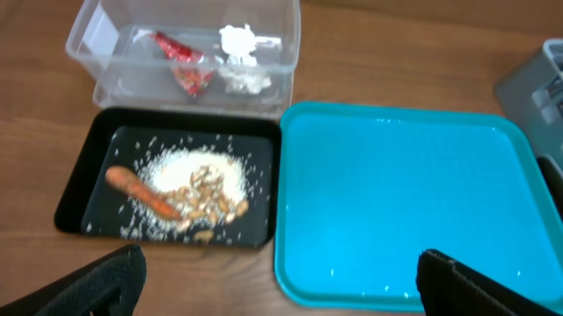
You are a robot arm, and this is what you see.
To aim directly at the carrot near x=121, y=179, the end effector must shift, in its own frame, down.
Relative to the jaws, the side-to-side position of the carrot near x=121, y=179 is 21.4 centimetres to the left.
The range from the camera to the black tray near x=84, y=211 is 38.0 centimetres.
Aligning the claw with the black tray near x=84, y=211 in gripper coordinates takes 26.5 centimetres to the left and 15.8 centimetres down.
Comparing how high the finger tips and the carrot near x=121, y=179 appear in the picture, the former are lower.
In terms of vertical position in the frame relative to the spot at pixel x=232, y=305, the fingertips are further up.
